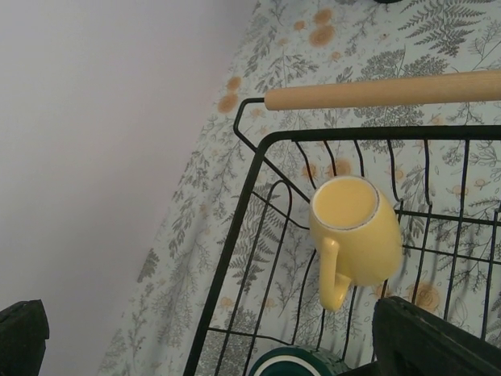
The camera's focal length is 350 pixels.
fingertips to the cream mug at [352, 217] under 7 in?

no

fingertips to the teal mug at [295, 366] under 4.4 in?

no

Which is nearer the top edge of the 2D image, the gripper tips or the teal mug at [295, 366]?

the gripper tips

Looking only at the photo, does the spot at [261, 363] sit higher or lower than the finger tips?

lower

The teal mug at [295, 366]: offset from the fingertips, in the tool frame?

right: 3.0 in, down: 7.2 in and forward: 5.1 in

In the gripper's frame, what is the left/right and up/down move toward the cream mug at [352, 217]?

right: 4.7 in and down: 2.7 in

